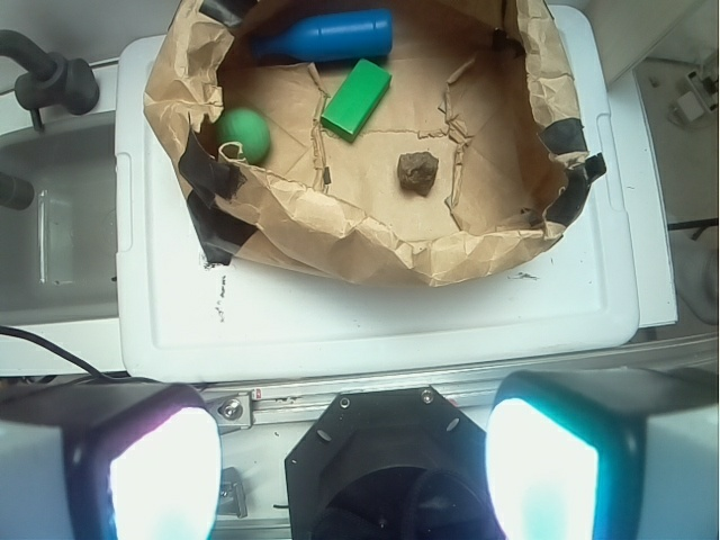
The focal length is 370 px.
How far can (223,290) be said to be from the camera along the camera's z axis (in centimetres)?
28.6

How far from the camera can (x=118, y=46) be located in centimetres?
30.5

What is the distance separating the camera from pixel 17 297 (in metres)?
0.313

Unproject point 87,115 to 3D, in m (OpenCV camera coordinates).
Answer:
(-0.226, -0.142, 0.311)

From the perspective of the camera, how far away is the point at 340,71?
0.998 feet

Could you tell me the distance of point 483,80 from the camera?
0.983 feet

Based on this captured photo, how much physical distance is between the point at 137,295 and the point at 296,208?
7.20 inches

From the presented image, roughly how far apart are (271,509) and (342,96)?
0.331 m

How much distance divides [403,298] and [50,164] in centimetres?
33.6

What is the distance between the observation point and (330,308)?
282 mm

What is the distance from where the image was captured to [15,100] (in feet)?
1.031

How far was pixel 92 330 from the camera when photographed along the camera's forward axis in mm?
300

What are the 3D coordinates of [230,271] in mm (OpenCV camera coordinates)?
(-87, -3, 287)

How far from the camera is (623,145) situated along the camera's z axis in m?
0.286

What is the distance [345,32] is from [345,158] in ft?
0.316

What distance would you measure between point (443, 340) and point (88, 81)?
14.24 inches

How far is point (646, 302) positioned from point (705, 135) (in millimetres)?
1046

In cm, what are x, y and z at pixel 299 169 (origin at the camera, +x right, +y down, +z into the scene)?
(-3.4, -8.5, 29.7)
